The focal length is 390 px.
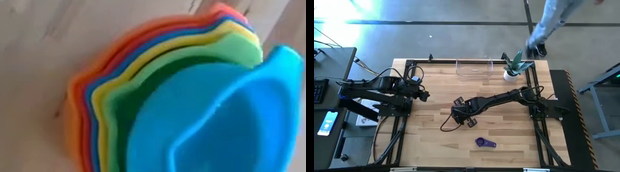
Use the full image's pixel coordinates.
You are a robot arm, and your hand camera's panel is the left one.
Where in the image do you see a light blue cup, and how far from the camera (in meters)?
(226, 142), 0.139 meters

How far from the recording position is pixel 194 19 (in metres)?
0.140

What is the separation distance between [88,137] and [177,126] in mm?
36

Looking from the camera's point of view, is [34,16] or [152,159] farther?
[34,16]

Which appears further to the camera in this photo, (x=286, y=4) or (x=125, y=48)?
(x=286, y=4)

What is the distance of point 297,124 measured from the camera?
0.459 feet

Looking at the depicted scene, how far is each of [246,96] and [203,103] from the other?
0.101 feet

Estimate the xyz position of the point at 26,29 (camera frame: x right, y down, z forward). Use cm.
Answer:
(-5.7, -2.5, 17.4)

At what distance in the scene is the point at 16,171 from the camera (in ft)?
0.567

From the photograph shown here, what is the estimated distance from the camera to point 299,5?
232mm

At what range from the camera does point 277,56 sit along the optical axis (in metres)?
0.126

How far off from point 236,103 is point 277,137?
2.0cm

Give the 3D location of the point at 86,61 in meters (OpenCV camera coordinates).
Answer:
(-0.032, -0.011, 0.185)

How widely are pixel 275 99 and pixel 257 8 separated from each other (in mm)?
99

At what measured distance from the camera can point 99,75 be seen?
0.127m

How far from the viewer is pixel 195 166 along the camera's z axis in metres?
0.138

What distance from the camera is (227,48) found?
135 millimetres

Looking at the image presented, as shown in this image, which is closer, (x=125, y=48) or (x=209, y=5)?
(x=125, y=48)
